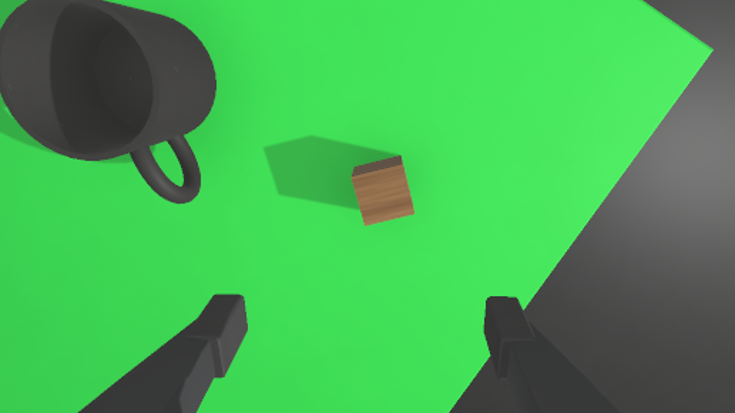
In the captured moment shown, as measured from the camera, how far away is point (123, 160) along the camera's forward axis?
32.1cm

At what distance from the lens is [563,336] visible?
1316 mm

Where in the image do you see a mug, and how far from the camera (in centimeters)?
(106, 83), 30.3 centimeters

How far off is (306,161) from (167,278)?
13.4 centimetres

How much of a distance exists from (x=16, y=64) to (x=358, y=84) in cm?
17.5

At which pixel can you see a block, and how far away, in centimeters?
(382, 190), 28.6 centimeters

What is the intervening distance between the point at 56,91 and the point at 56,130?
29 mm

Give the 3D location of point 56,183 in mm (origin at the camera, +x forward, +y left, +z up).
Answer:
(327, 207, 15)

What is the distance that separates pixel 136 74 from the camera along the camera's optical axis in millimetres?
301

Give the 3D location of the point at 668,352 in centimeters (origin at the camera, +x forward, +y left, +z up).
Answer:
(131.8, -87.4, -42.4)

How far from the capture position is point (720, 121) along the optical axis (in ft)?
3.72

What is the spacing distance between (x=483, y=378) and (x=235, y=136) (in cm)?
126.0

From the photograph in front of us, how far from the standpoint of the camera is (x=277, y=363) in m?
0.36

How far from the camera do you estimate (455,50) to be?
0.29 meters

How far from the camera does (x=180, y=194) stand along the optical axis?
0.27 m

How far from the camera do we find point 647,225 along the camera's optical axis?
121.6 centimetres
